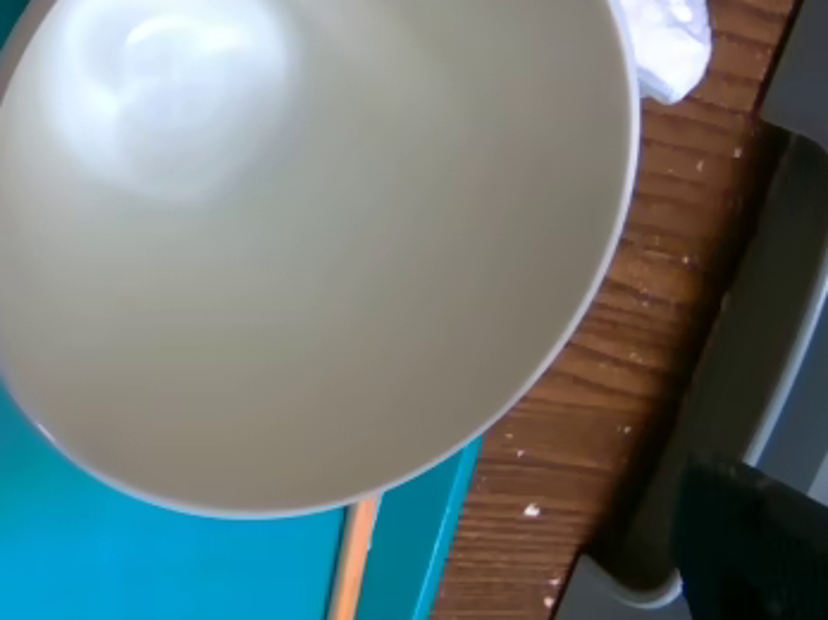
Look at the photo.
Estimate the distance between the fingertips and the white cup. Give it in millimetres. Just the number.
55

